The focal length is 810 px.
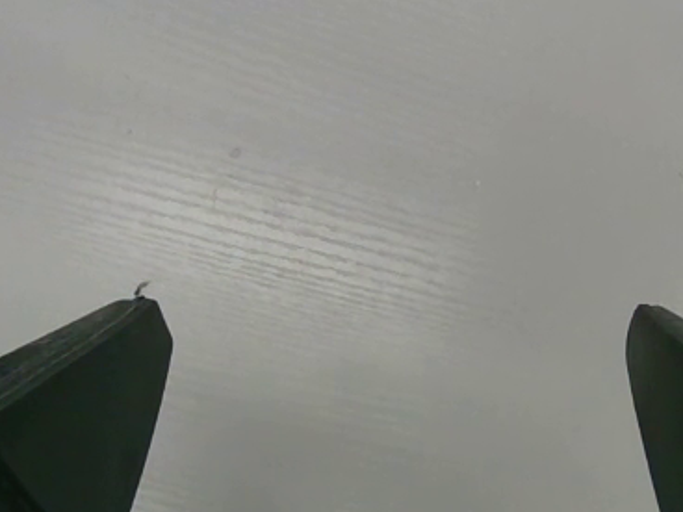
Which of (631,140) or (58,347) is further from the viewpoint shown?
(631,140)

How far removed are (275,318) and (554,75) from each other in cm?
15.2

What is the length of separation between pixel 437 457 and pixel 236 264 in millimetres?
106

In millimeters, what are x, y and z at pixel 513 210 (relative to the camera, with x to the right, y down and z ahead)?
(70, -18, 321)

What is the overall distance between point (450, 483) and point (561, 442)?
0.155 feet

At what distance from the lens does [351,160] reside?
317mm

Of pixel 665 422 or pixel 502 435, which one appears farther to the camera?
pixel 502 435

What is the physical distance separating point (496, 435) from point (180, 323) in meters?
0.127

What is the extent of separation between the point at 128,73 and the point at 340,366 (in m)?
0.137

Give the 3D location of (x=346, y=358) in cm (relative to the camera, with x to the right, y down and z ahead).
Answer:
(0.2, 3.9, 30.9)

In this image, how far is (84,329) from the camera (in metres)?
0.127

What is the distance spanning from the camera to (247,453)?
11.92 inches

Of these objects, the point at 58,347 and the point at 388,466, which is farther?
the point at 388,466

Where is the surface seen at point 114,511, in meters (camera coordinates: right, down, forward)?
(-0.035, 0.040, 0.131)

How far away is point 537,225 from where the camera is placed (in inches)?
12.64

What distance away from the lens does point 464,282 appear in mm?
316

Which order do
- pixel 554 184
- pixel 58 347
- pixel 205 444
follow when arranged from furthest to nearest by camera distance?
1. pixel 554 184
2. pixel 205 444
3. pixel 58 347

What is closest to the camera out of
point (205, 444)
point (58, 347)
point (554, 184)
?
point (58, 347)

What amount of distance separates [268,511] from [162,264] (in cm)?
9.9

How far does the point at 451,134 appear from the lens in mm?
321

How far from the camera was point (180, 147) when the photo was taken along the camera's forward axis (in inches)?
12.25

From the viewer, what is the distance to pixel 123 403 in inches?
5.25

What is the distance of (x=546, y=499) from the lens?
0.311m
